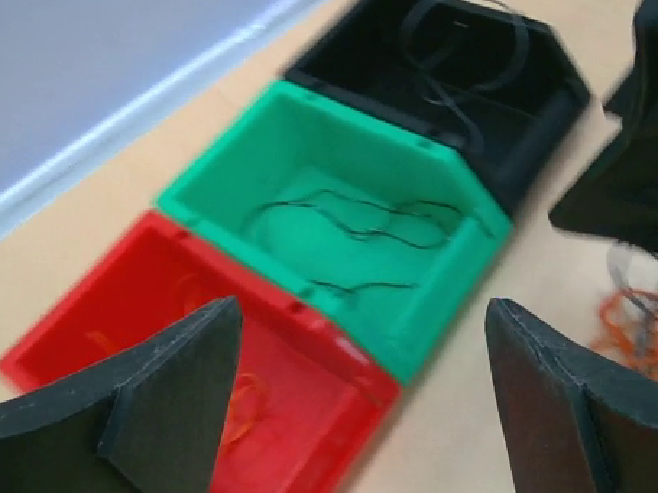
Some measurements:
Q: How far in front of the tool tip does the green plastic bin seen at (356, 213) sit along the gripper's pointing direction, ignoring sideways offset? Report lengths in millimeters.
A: 191mm
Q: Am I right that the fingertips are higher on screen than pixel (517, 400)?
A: Yes
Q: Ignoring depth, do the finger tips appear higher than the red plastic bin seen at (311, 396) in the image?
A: Yes
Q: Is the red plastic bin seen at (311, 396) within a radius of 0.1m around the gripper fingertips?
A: No
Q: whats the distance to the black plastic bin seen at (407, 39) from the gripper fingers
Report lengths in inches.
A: 13.1in
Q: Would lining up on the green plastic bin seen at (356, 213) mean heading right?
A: No
